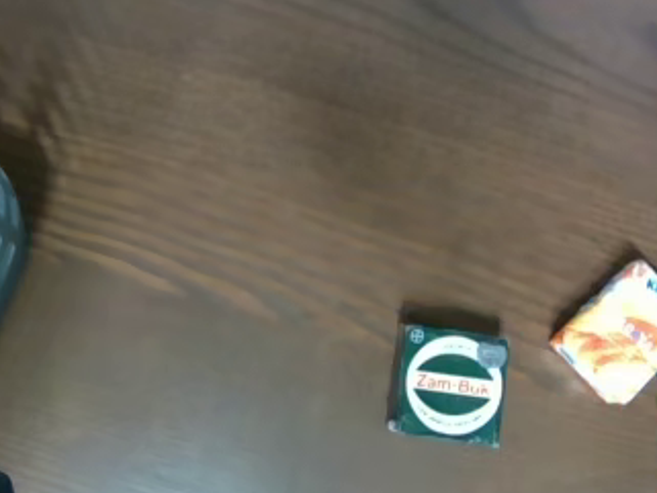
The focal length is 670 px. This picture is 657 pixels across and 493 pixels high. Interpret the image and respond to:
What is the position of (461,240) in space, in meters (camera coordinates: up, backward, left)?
(0.004, -0.422, -0.084)

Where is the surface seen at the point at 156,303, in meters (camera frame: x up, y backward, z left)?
(-0.035, -0.404, 0.105)

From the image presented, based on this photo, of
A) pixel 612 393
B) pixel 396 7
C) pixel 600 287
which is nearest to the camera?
pixel 612 393

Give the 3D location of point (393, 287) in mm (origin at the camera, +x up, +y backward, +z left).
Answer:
(-26, -414, -41)

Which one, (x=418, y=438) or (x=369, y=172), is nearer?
(x=418, y=438)

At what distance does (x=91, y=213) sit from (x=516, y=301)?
10.66 inches

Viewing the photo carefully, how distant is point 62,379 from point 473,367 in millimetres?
242

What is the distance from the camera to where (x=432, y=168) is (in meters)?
0.430

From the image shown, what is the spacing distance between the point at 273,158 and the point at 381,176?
0.229ft

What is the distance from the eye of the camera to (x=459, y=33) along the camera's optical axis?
0.448 metres

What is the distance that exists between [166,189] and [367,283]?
13.8cm

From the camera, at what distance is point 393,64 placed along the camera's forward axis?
442 mm

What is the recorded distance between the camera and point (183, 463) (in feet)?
1.272

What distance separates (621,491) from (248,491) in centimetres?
22.7

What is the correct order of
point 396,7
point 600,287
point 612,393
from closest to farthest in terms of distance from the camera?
point 612,393 → point 600,287 → point 396,7

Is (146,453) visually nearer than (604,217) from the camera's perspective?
Yes

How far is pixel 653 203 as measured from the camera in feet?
1.424

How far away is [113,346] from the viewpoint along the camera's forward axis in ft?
1.306

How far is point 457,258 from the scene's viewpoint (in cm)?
42.0

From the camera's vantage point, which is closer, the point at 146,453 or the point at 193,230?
the point at 146,453

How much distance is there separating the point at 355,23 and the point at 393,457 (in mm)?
280

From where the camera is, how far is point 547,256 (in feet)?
1.389

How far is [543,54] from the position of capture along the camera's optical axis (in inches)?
17.68
